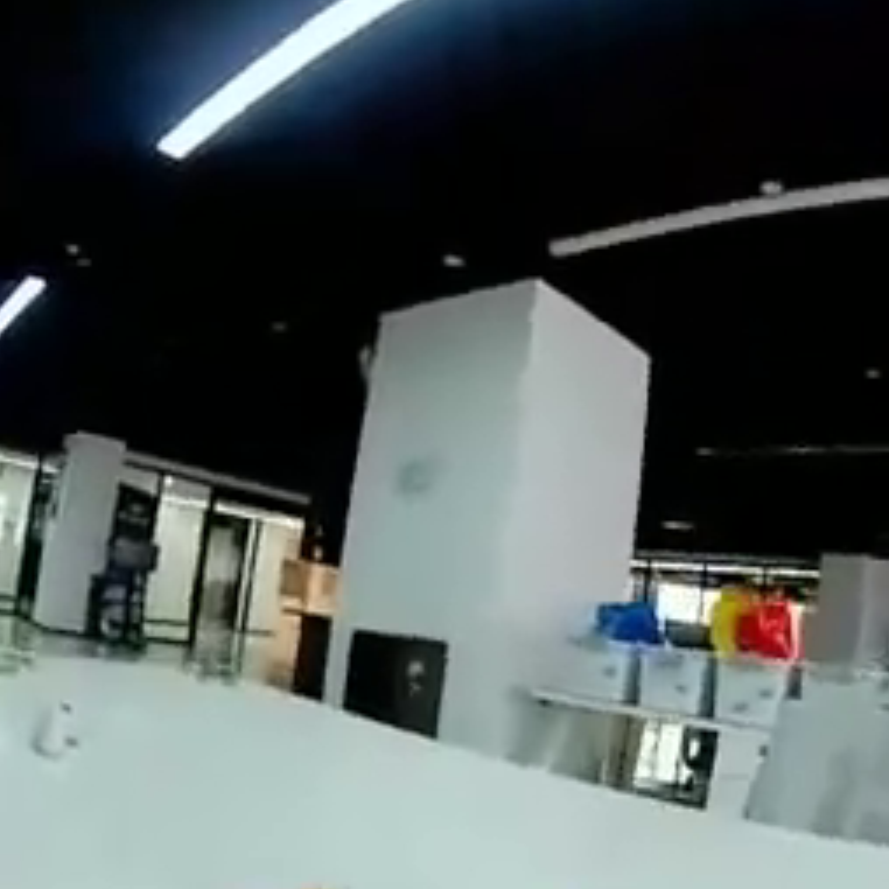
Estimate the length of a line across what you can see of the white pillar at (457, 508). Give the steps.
Actual span ≈ 143.5 cm
Endpoints: (351, 492), (631, 535)
Span in pixels = sqrt((631 - 351)^2 + (535 - 492)^2) = 283 px
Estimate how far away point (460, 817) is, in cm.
88.0
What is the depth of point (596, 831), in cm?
87.5
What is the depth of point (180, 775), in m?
0.84
